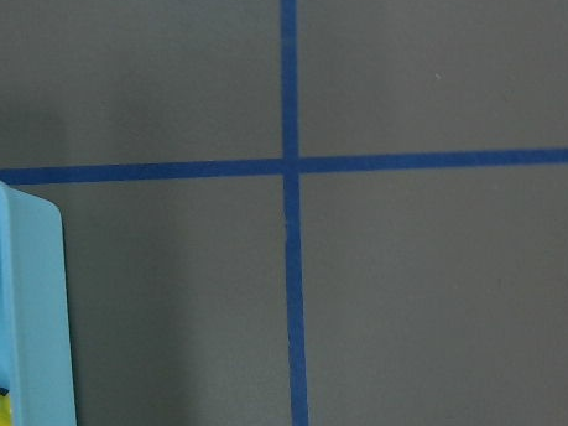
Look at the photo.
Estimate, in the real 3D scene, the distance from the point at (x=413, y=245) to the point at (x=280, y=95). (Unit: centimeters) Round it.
That's roughly 13cm.
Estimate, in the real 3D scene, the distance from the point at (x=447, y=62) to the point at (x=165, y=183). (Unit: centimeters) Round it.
That's roughly 20cm.
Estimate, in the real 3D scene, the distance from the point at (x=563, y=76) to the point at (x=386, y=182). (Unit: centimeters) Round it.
That's roughly 13cm.
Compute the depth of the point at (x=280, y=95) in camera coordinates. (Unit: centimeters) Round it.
Roughly 36cm.
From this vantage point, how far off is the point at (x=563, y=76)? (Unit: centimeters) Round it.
Around 38cm.
